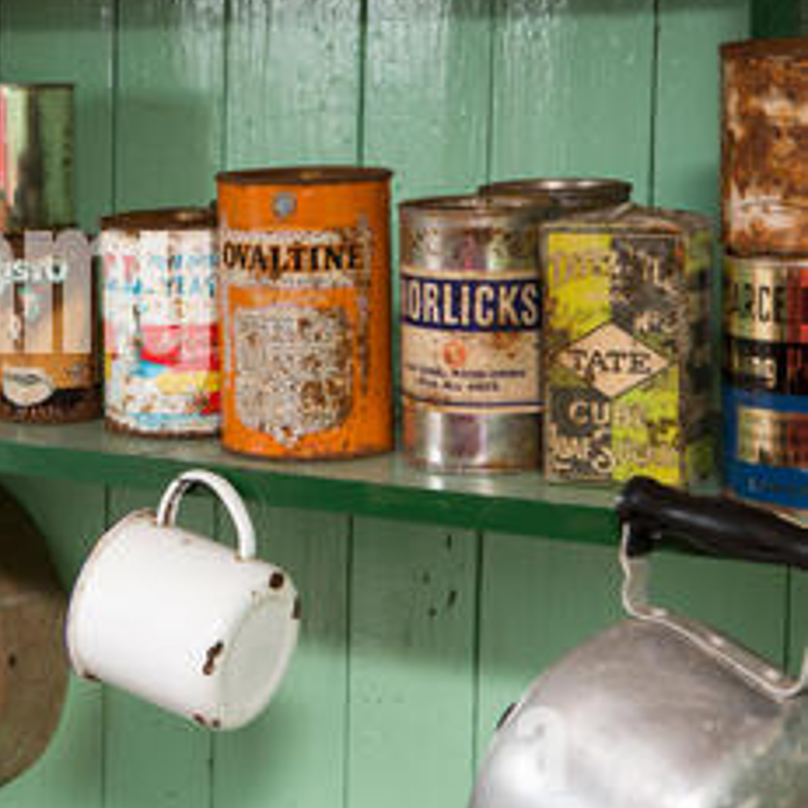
Prompt: What's the camera depth reading for the vintage tin can located at x=306, y=309, in metres? Roughly is fine. Just the number.
Response: 1.2

Prompt: Depth of the spot at x=299, y=533 from the viewer, in metres? Roughly is fine. Just the number.
Response: 1.4

Prompt: What's the depth to the spot at x=687, y=669, in metres? Roughly is fine. Just the number.
Response: 1.1

Prompt: How much distance separates the camera from the spot at x=463, y=152, in metres? Roughly is fine. Just the number.
Response: 1.3

Prompt: Depth to the spot at x=470, y=68, please. Use metres. Roughly is fine. Just the number.
Response: 1.3

